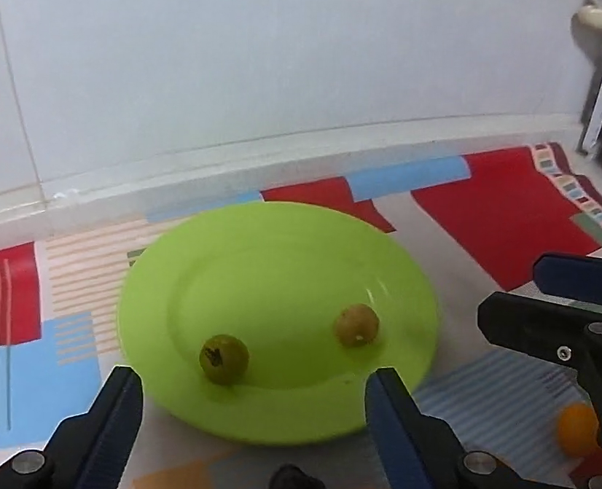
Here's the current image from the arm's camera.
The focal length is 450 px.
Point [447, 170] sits forty-six centimetres from the camera.
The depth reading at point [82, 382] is twenty-five centimetres.
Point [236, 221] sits thirty-six centimetres from the camera.
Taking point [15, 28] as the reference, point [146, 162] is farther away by eleven centimetres.
